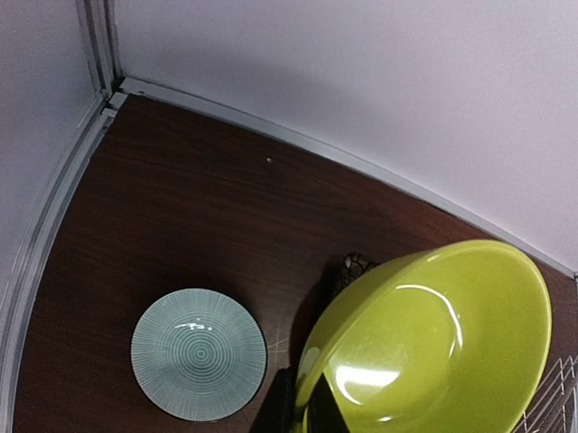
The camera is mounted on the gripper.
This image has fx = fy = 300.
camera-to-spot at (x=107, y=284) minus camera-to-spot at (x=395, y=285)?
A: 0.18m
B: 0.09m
A: 0.18m
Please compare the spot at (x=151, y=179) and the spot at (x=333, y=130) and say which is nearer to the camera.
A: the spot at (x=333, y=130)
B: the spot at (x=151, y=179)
B: the spot at (x=151, y=179)
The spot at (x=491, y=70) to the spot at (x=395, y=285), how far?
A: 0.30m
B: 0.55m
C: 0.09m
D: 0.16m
A: 0.30m
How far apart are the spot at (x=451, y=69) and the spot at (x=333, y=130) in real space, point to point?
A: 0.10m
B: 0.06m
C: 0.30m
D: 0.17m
D: 0.17m
